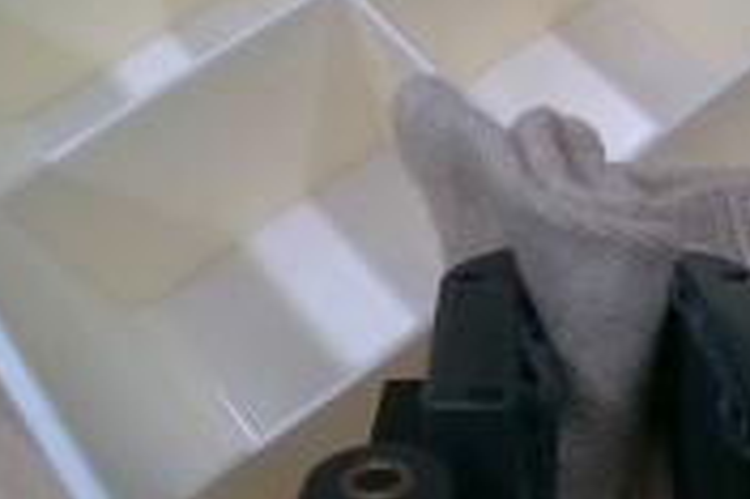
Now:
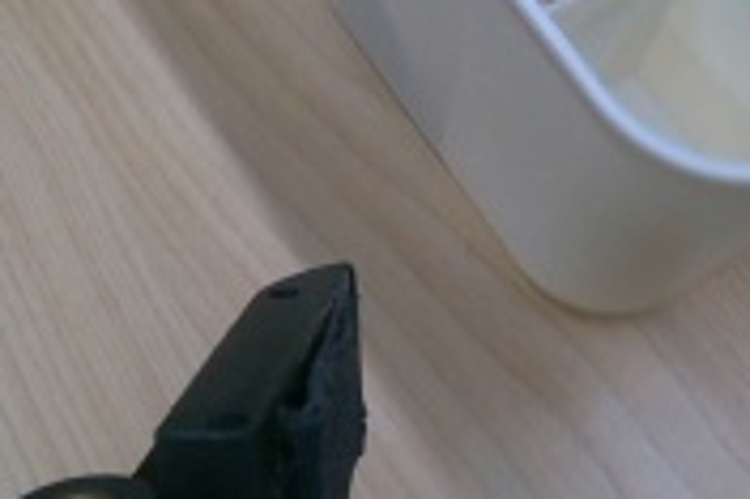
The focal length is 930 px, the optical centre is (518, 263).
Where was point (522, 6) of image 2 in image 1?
out of view
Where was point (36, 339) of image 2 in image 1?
out of view
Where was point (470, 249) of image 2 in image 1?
out of view
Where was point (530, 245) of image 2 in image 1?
out of view
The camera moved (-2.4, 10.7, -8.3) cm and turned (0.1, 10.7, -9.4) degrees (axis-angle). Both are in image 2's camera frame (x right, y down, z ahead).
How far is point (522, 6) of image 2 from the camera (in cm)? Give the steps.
Match in image 1: out of view, so can't triangulate
Estimated depth ≈ 14.7 cm
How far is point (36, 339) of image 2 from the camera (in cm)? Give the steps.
Match in image 1: out of view, so can't triangulate
Estimated depth ≈ 18.6 cm
